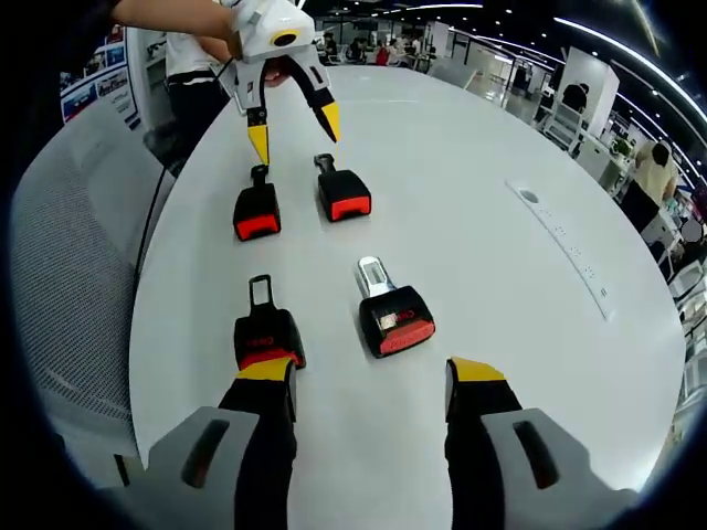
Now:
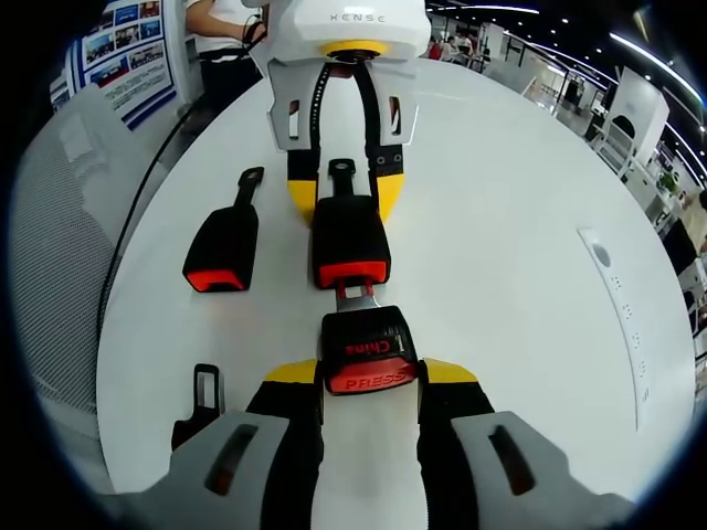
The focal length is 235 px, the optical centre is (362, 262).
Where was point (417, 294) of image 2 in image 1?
[387, 220]
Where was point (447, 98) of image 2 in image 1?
[395, 101]
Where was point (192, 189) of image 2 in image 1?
[207, 185]
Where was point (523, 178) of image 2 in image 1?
[457, 152]
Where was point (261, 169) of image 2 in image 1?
[265, 166]
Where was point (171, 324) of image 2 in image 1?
[218, 267]
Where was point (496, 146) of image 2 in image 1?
[435, 133]
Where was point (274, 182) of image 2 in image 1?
[277, 173]
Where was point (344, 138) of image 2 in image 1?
[320, 140]
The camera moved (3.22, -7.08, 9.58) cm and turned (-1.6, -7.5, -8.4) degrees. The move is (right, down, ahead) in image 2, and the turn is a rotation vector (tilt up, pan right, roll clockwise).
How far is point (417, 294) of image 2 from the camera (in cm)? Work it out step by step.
Same point in image 1: (387, 220)
Lens distortion: small
Corrected for the turn = (387, 220) rotated by (1.6, 7.5, 8.4) degrees = (425, 219)
Parallax in y = 219 - 294 = -75 px
Pixels from centre = 219 - 262 = -43 px
Depth = (focal length * move down - pixels from centre * move ahead) / parallax = (235 * (-7.08) - (-43) * 9.58) / (-75) = (-1663.8 - (-411.94)) / (-75) = -1251.86 / (-75) = 16.7 cm
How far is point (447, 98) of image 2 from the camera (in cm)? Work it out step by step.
Same point in image 1: (395, 101)
Lens distortion: too large to triangulate
Estimated depth: about 43.0 cm
